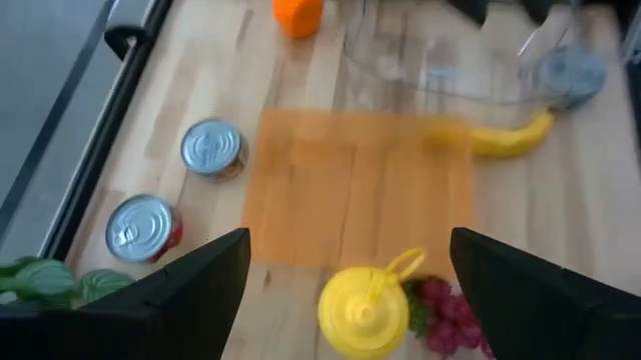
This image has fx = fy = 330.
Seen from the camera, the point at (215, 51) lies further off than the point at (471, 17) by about 29.4 centimetres.
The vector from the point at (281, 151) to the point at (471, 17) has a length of 28.5 centimetres.
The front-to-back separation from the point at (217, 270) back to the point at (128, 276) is 30.6 centimetres.
